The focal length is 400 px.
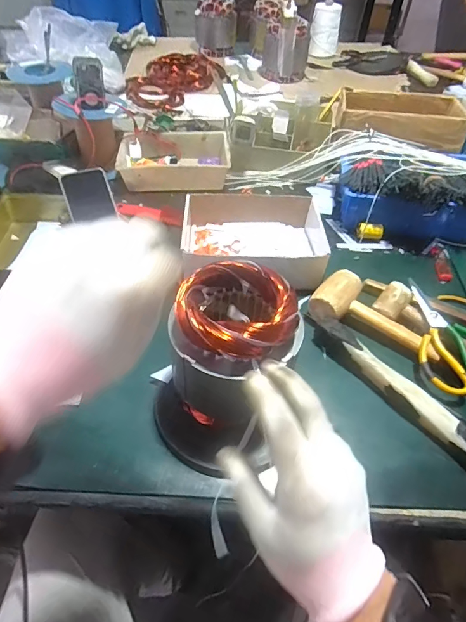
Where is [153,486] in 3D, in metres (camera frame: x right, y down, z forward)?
(-0.093, 0.206, 0.471)

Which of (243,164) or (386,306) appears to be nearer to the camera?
(386,306)

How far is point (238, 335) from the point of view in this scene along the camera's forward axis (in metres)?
0.412

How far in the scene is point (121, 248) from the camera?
0.775ft

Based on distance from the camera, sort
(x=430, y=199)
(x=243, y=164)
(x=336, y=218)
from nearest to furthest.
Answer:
1. (x=430, y=199)
2. (x=336, y=218)
3. (x=243, y=164)

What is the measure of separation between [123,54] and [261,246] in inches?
51.93

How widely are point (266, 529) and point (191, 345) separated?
0.679ft

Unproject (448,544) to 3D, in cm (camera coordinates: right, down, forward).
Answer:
(50.3, 54.4, 93.5)

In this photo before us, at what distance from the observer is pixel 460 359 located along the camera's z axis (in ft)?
1.851

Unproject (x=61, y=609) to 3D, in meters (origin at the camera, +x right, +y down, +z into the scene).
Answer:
(-0.216, 0.375, 0.508)

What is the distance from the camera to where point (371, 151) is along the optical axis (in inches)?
33.29

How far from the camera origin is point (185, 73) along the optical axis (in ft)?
4.431

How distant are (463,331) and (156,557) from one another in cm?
69.3

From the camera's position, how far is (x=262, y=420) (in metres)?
0.265

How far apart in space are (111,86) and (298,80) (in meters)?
0.660

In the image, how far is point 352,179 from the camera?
31.35 inches

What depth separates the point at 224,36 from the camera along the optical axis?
155.9 centimetres

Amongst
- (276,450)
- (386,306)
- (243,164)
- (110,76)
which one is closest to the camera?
(276,450)

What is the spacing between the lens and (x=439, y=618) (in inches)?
25.23

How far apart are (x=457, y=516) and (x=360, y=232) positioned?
1.699 feet

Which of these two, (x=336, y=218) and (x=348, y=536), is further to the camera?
(x=336, y=218)

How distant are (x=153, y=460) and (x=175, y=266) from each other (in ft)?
1.055

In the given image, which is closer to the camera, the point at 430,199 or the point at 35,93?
the point at 430,199
